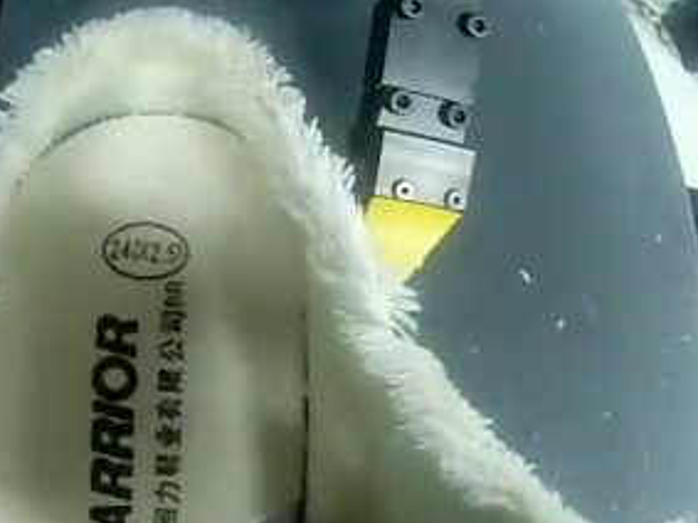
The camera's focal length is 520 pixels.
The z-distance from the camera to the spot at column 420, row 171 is 100 millimetres.
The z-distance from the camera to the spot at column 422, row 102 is 99 millimetres.
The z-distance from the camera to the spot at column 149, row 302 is 99 millimetres.
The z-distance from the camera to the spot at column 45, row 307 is 91 millimetres.
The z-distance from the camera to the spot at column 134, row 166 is 102 millimetres.
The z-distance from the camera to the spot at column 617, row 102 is 202 millimetres.
